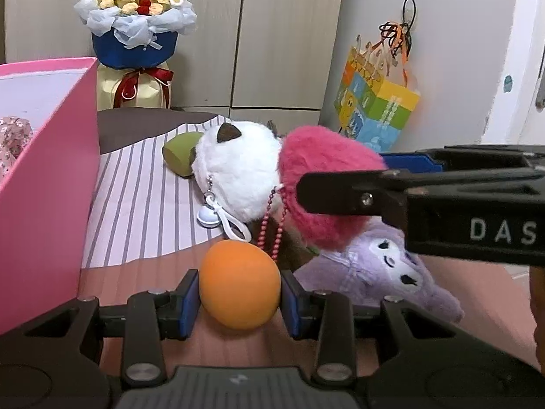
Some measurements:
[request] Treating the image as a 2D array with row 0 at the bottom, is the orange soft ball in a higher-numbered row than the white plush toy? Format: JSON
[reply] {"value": "no"}
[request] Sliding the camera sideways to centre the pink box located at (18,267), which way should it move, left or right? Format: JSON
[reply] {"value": "left"}
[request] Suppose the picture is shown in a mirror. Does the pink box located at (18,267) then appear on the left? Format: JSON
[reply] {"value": "no"}
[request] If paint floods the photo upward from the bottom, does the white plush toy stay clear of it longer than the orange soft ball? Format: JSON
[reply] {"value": "yes"}
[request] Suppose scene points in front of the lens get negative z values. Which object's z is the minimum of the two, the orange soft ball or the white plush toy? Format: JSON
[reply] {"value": "the white plush toy"}
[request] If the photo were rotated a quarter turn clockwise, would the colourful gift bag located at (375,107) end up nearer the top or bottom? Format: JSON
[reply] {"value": "bottom"}
